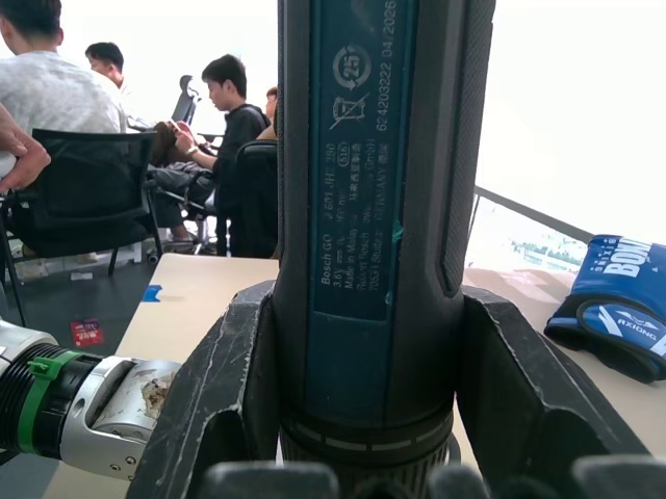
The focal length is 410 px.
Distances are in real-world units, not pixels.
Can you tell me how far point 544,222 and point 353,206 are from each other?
117.5cm

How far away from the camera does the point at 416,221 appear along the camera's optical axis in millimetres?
63

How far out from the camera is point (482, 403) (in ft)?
0.234

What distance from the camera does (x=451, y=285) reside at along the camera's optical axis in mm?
70

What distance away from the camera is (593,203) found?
0.982 m

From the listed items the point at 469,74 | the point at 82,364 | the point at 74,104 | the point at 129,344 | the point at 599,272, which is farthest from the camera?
the point at 74,104

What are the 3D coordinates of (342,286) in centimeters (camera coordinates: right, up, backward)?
(0.1, -0.6, -6.8)

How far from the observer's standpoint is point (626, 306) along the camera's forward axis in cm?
51.0

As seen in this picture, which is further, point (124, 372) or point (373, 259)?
point (124, 372)

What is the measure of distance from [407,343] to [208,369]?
0.106ft

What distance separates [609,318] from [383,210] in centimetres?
54.3

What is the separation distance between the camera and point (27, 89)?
49.10 inches

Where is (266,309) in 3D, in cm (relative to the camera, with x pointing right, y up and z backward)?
(-1.3, -1.1, -7.5)

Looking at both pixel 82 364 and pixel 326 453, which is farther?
pixel 82 364

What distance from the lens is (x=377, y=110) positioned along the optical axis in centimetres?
6.0

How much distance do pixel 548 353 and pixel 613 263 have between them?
2.096 ft

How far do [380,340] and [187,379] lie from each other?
0.101 feet

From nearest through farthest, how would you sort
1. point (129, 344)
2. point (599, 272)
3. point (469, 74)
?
point (469, 74) < point (129, 344) < point (599, 272)

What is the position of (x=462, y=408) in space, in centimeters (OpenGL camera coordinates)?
(2.5, -3.1, -8.0)

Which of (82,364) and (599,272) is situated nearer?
(82,364)

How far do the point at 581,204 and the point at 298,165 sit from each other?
1132mm

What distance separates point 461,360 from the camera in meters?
0.079

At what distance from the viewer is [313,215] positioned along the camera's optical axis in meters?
0.065
